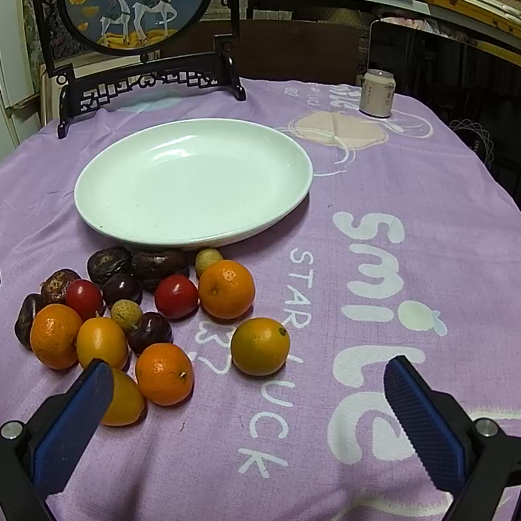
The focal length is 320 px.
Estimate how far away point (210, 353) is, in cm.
21.3
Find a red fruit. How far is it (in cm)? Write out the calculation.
Pixel: (175, 296)
Edges: (176, 274), (176, 318)
Apparent span = 318 − 274 = 44 px
Actual span ≈ 3.1 cm
Distance from the camera = focal length × actual span ÷ apparent span = 320 × 3.1 ÷ 44 = 22.5 cm
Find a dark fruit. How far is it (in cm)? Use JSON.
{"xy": [113, 260], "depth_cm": 24.6}
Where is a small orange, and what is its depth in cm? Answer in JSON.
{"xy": [163, 367], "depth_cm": 17.3}
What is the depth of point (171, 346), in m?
0.182
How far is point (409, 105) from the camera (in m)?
0.594
